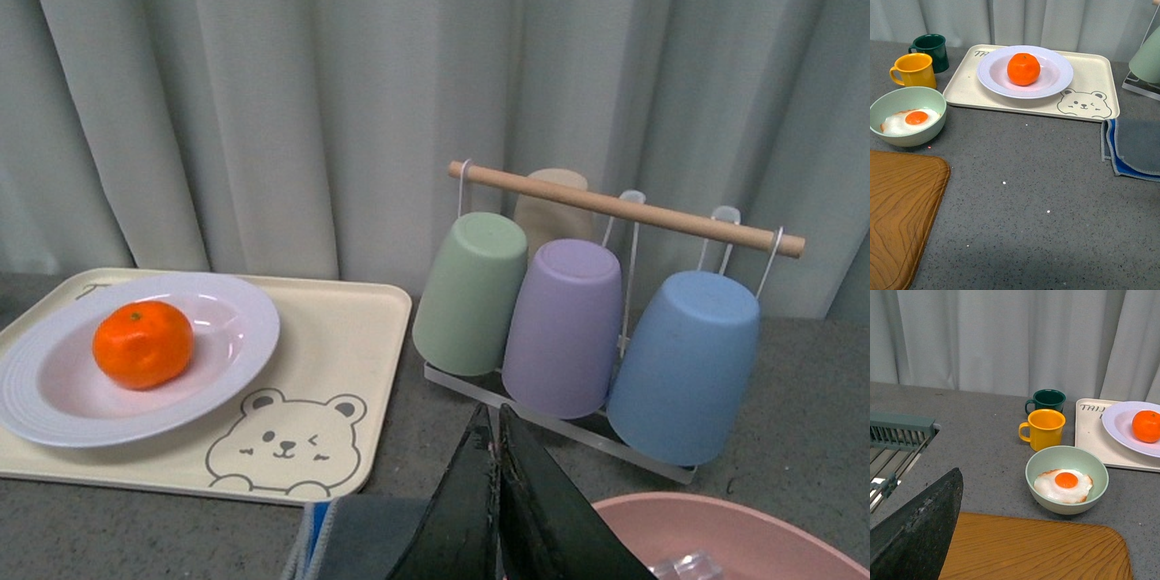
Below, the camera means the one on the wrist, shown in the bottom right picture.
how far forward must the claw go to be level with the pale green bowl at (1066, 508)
19.2cm
